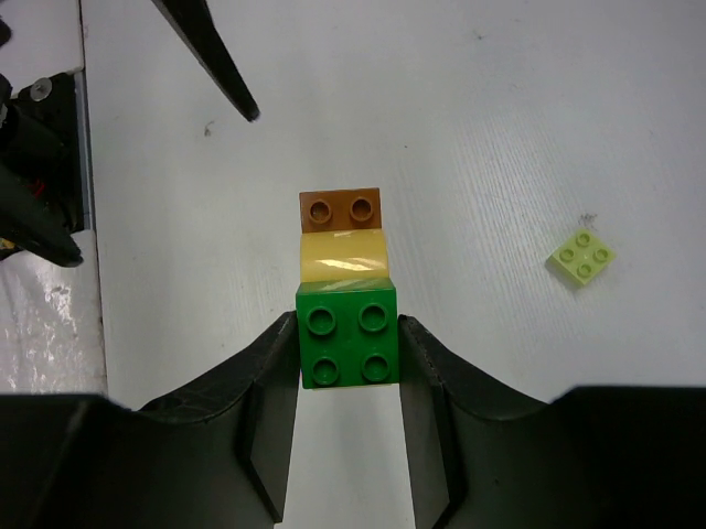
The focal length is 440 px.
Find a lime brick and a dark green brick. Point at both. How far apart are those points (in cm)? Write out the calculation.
Lime brick: pixel (581, 256), depth ≈ 31.0 cm
Dark green brick: pixel (346, 316), depth ≈ 13.5 cm
Gap across the image ≈ 16.9 cm
Depth gap = 31.0 - 13.5 = 17.5 cm
Straight-line distance = sqrt(gap across the image^2 + depth gap^2) = sqrt(16.9^2 + 17.5^2) = 24.3 cm
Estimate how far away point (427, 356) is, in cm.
10.2
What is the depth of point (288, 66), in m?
0.428
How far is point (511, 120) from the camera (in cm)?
36.4
